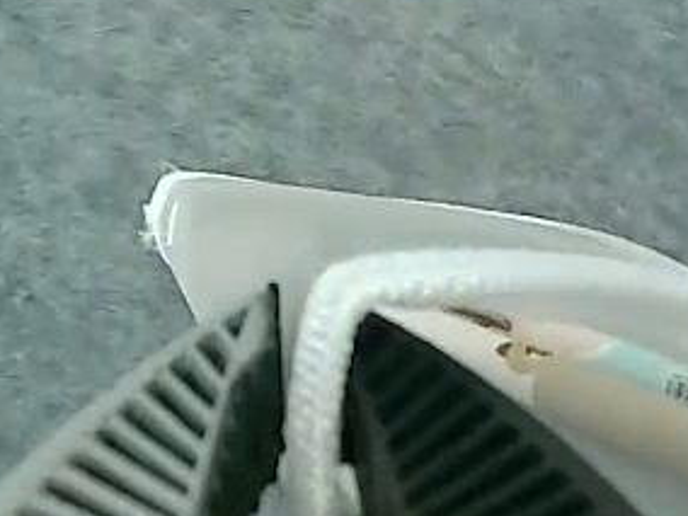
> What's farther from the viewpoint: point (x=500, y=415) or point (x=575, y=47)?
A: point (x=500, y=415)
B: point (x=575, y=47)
B: point (x=575, y=47)
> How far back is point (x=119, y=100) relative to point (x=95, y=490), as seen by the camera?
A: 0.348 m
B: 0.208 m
B: 0.208 m
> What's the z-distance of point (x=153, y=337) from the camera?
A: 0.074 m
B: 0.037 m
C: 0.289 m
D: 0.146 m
C: 0.289 m
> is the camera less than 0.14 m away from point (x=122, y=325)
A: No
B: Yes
A: No
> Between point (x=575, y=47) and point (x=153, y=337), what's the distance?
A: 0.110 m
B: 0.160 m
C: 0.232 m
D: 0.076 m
B: 0.160 m
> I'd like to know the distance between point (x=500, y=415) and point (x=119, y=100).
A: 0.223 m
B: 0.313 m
A: 0.223 m
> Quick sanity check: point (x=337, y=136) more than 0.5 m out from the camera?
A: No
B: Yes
A: No
